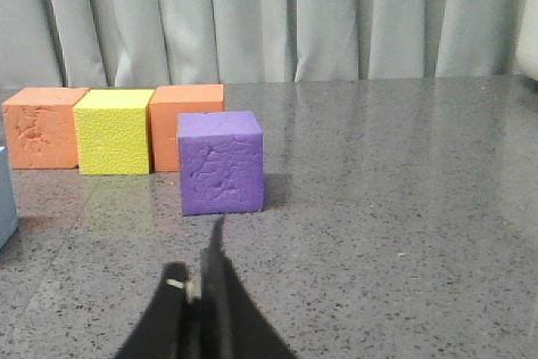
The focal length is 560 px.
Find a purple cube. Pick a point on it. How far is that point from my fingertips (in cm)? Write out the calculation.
Where the fingertips would meet: at (202, 303), depth ≈ 11.7 cm
Purple cube: at (221, 162), depth ≈ 38.2 cm
Forward = object depth − fingertip depth = 38.2 − 11.7 = 26.5 cm
Right of the fingertips ≈ 1.9 cm
Down from the fingertips ≈ -2.3 cm
Distance = √(forward² + right² + down²) = √(26.5² + 1.9² + (-2.3)²) = 26.7 cm
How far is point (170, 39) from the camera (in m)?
0.777
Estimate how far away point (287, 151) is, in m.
0.514
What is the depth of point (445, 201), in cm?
39.9
